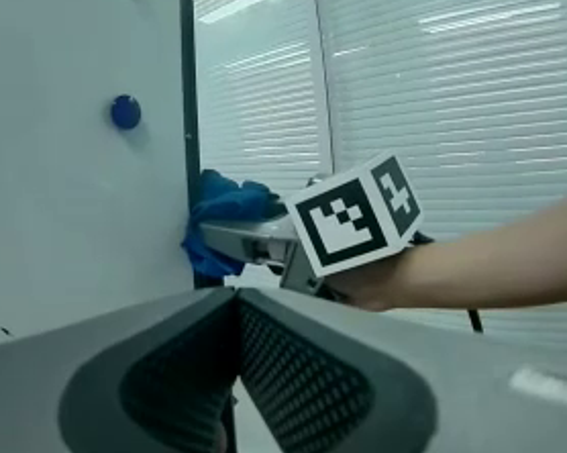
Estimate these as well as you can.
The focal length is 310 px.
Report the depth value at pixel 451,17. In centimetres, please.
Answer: 51.8 centimetres.
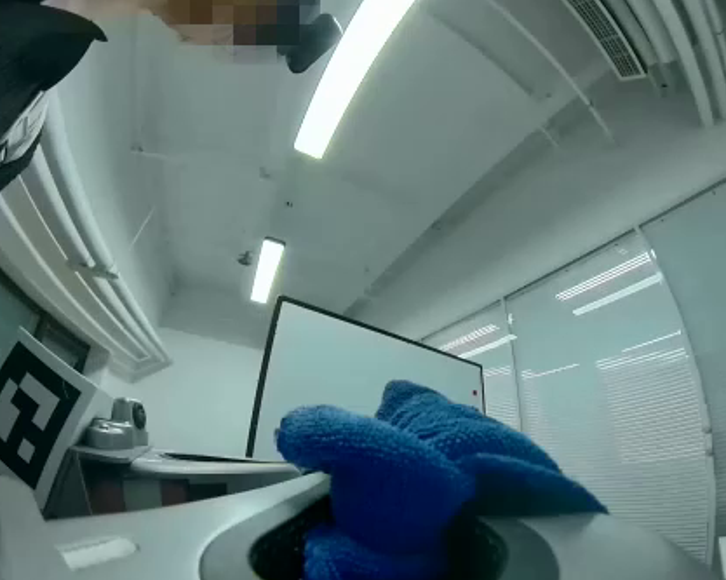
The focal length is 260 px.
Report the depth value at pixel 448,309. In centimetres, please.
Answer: 282.2 centimetres.
